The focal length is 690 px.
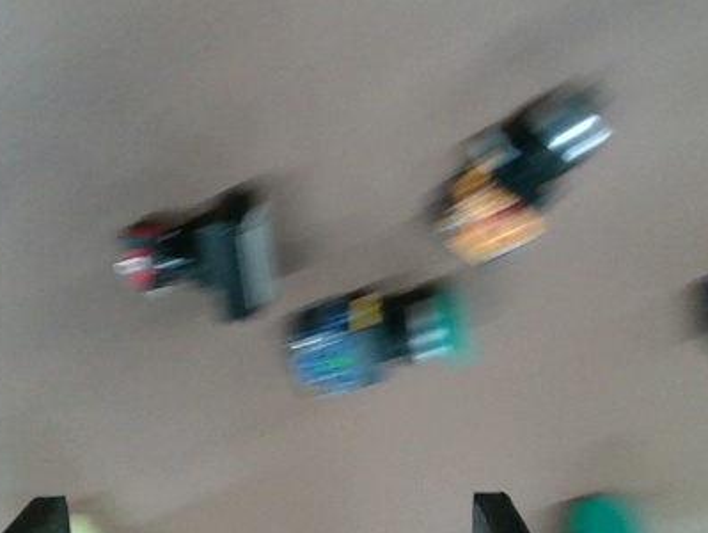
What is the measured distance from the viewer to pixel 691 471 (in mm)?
409

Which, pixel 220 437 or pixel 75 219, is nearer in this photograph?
pixel 75 219

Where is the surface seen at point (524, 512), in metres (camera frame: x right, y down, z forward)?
(0.102, 0.148, 0.420)

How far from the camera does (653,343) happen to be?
0.36 meters

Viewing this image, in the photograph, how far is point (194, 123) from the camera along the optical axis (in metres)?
0.28

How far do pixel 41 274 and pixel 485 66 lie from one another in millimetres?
219

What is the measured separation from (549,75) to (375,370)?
14.8cm

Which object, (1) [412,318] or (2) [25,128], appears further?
(1) [412,318]

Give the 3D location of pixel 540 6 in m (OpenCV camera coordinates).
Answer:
(0.071, -0.100, 0.265)

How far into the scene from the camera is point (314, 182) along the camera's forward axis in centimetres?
29.8

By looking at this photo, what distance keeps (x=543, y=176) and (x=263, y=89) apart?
11.7 centimetres

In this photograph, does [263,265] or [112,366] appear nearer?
[263,265]

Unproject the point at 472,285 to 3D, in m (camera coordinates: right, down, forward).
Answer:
(0.056, 0.009, 0.331)

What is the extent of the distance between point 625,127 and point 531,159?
0.05m

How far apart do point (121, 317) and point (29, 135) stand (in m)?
0.10

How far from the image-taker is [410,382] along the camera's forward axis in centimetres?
36.1

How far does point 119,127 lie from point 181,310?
0.309 feet

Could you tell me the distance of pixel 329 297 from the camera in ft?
1.08

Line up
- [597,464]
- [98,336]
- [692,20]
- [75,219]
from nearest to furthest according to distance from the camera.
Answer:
[692,20] → [75,219] → [98,336] → [597,464]

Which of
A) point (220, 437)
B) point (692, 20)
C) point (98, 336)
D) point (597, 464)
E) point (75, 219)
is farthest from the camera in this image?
point (597, 464)

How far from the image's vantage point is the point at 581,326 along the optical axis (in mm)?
348

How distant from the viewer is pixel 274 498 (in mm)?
402

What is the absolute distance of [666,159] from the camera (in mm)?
303
